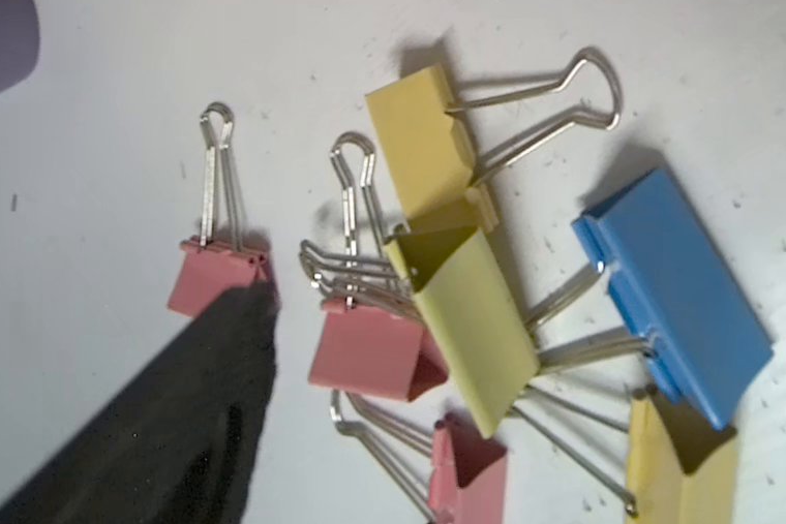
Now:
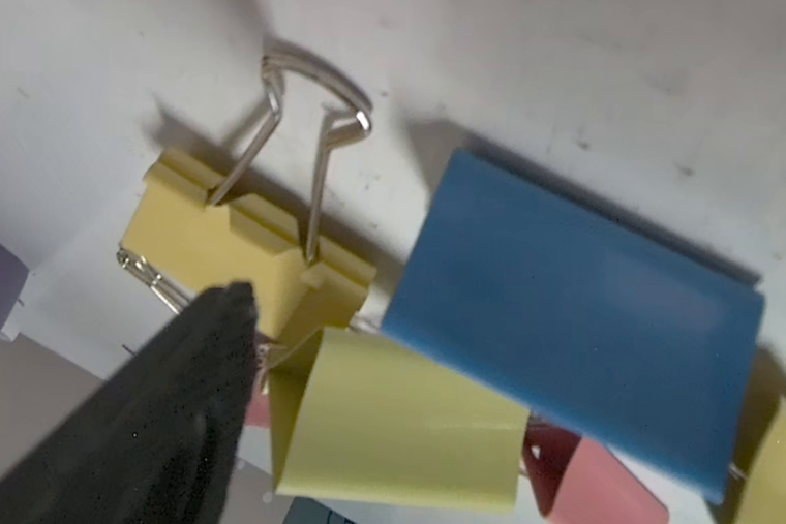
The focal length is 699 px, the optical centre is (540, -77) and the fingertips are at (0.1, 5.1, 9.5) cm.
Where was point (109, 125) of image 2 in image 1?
[371, 24]
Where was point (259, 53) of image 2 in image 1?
[578, 49]
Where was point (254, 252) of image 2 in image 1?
[453, 155]
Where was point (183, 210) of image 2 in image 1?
[431, 104]
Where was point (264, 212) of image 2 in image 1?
[463, 138]
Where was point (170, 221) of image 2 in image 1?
[414, 106]
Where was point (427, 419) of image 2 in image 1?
[492, 335]
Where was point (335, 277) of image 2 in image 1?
[482, 204]
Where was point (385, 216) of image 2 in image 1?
[535, 191]
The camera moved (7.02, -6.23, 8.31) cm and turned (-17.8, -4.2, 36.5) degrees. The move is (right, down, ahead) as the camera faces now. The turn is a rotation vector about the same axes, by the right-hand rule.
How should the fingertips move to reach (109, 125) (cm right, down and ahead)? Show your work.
Match in image 1: (371, 24)
Lens distortion: small
With the camera's turn undone = (371, 24) rotated by (17.8, 4.2, -36.5) degrees = (448, -117)
Shift in x = 448 - 109 = 339 px
Pixels from centre = 448 - 540 = -92 px
Depth = (focal length * move right - pixels from centre * move ahead) / shift = (699 * 7.02 - (-92) * 8.31) / 339 = (4906.98 - (-764.52)) / 339 = 5671.5 / 339 = 16.7 cm
Right of the camera: about -10.3 cm
Down from the camera: about 4.6 cm
Offset = (right, down, depth) - fingertips = (-10.3, 4.6, 16.7) - (0.1, 5.1, 9.5) = (-10.4, -0.5, 7.2) cm
Between the fingers? no
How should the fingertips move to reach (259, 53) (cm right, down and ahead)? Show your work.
Match in image 1: (578, 49)
Lens distortion: small
With the camera's turn undone = (578, 49) rotated by (17.8, 4.2, -36.5) degrees = (627, -219)
Shift in x = 627 - 259 = 368 px
Pixels from centre = 627 - 540 = 87 px
Depth = (focal length * move right - pixels from centre * move ahead) / shift = (699 * 7.02 - 87 * 8.31) / 368 = (4906.98 - 722.97) / 368 = 4184.01 / 368 = 11.4 cm
Right of the camera = (x - centre x) * depth / focal length = (259 - 540) * 11.4 / 699 = -4.6 cm
Down from the camera = (y - centre y) * depth / focal length = (53 - (-77)) * 11.4 / 699 = 2.1 cm
Offset = (right, down, depth) - fingertips = (-4.6, 2.1, 11.4) - (0.1, 5.1, 9.5) = (-4.7, -3.0, 1.9) cm
Between the fingers? no
